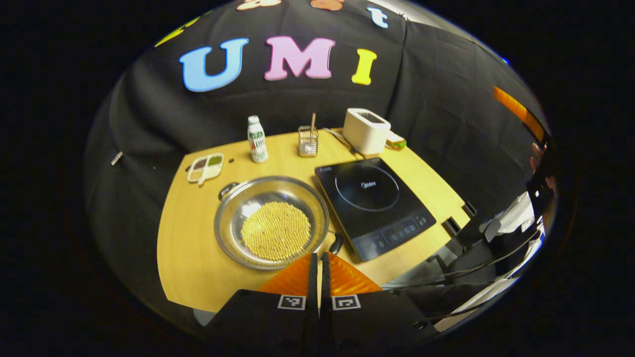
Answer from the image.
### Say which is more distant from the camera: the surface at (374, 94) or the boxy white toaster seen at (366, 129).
The surface at (374, 94).

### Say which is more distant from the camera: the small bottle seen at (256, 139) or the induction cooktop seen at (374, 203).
The small bottle.

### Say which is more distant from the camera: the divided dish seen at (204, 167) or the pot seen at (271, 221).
The divided dish.

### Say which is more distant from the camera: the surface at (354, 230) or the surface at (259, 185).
The surface at (259, 185).

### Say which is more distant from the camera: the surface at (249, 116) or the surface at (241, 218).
The surface at (249, 116).

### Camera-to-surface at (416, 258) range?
0.312 m.

